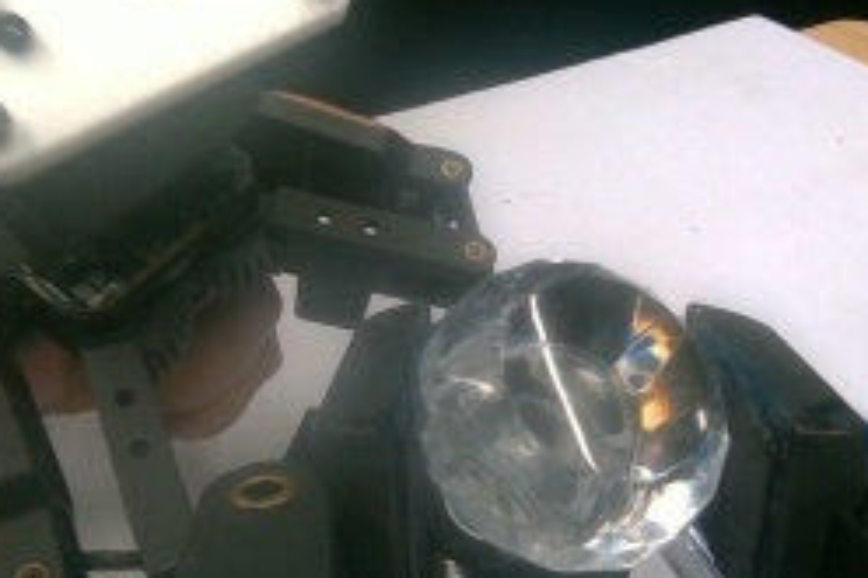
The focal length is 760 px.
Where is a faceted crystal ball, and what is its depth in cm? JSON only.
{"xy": [551, 495], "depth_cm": 8.3}
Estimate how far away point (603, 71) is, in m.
0.495
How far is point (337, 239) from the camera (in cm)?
16.1
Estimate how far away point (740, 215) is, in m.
0.368
